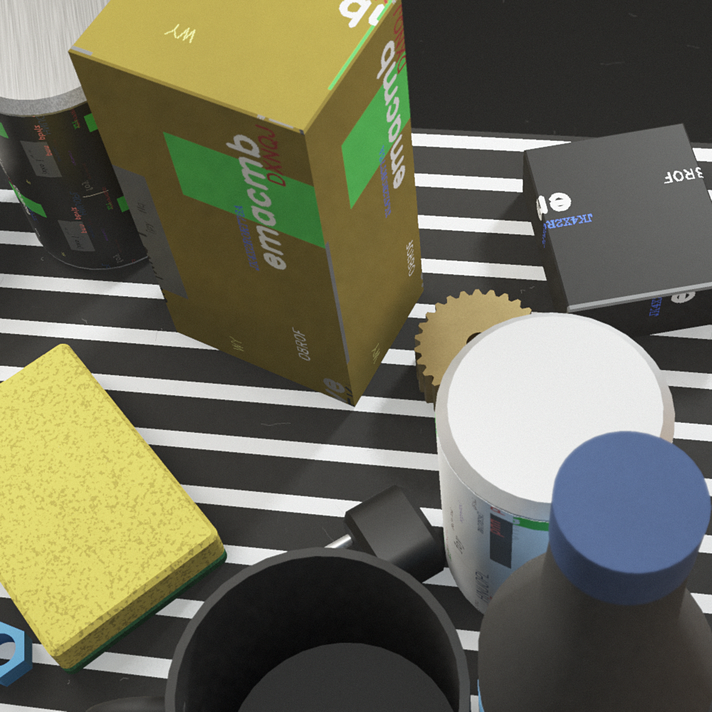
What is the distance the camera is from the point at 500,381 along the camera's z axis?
1.310 ft

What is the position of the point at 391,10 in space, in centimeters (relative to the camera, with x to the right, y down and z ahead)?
(1.1, -11.0, 40.6)

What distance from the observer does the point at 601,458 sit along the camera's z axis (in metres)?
0.250

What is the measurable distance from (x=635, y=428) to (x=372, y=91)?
5.43 inches

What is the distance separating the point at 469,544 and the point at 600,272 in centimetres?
14.5

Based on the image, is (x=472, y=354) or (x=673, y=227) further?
(x=673, y=227)

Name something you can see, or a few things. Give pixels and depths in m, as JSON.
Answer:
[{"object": "box", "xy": [266, 173], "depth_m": 0.409}, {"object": "charger", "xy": [394, 533], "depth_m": 0.468}]

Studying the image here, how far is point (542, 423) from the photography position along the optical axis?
390 mm

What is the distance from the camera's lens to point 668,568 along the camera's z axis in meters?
0.237

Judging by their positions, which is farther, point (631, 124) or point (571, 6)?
point (571, 6)

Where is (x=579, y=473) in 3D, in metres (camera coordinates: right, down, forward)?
(0.044, 0.023, 0.248)

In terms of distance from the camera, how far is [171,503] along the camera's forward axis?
483mm

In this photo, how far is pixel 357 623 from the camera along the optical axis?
450mm

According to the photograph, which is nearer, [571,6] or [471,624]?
[471,624]

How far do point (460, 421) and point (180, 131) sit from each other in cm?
13.1

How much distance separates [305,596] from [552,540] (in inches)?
7.34

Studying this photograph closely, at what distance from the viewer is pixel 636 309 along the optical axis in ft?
1.678

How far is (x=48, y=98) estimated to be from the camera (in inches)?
18.93
